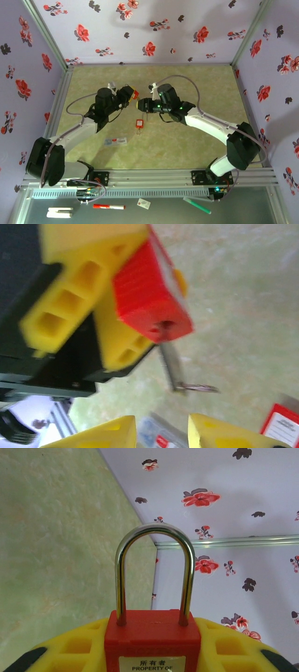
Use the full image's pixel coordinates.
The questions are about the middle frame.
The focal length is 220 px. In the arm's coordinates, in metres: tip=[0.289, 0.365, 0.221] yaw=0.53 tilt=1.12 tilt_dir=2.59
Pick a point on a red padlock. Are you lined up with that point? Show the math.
Red padlock: pixel (148, 296)
Spot straight below the gripper: (296, 438)
Offset right in the image ≈ 0.024 m, after correcting for the viewing angle (in raw pixels, the point is left of the landing spot)
Offset up in the image ≈ 0.038 m
Image right, in the arm's axes = (cos(yaw), sin(yaw)) = (cos(0.53), sin(0.53)) = (0.863, 0.506)
Image up, in the arm's axes = (-sin(yaw), cos(yaw)) = (-0.506, 0.863)
Move = offset right * image right + offset up * image up = 0.024 * (0.863, 0.506) + 0.038 * (-0.506, 0.863) = (0.001, 0.045) m
New position = tip + move = (0.289, 0.365) + (0.001, 0.045) = (0.290, 0.410) m
Length of the move = sqrt(0.001^2 + 0.045^2) = 0.045 m
Lined up (within 0.02 m)? 0.045 >= 0.02, so no
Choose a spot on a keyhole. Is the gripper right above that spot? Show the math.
Keyhole: pixel (166, 324)
Spot straight below the gripper: (296, 438)
Offset right in the image ≈ 0.018 m, after correcting for the viewing angle (in raw pixels, the point is left of the landing spot)
Offset up in the image ≈ 0.036 m
Image right, in the arm's axes = (cos(yaw), sin(yaw)) = (cos(0.53), sin(0.53)) = (0.863, 0.506)
Image up, in the arm's axes = (-sin(yaw), cos(yaw)) = (-0.506, 0.863)
Move = offset right * image right + offset up * image up = 0.018 * (0.863, 0.506) + 0.036 * (-0.506, 0.863) = (-0.003, 0.040) m
New position = tip + move = (0.289, 0.365) + (-0.003, 0.040) = (0.286, 0.405) m
Length of the move = sqrt((-0.003)^2 + 0.040^2) = 0.040 m
Lined up (within 0.02 m)? 0.040 >= 0.02, so no
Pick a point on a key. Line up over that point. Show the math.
Key: pixel (170, 366)
Spot straight below the gripper: (296, 438)
Offset right in the image ≈ 0.013 m, after correcting for the viewing angle (in raw pixels, the point is left of the landing spot)
Offset up in the image ≈ 0.020 m
Image right, in the arm's axes = (cos(yaw), sin(yaw)) = (cos(0.53), sin(0.53)) = (0.863, 0.506)
Image up, in the arm's axes = (-sin(yaw), cos(yaw)) = (-0.506, 0.863)
Move = offset right * image right + offset up * image up = 0.013 * (0.863, 0.506) + 0.020 * (-0.506, 0.863) = (0.001, 0.024) m
New position = tip + move = (0.289, 0.365) + (0.001, 0.024) = (0.290, 0.389) m
Length of the move = sqrt(0.001^2 + 0.024^2) = 0.024 m
Lined up before moving (within 0.02 m)? 0.024 >= 0.02, so no
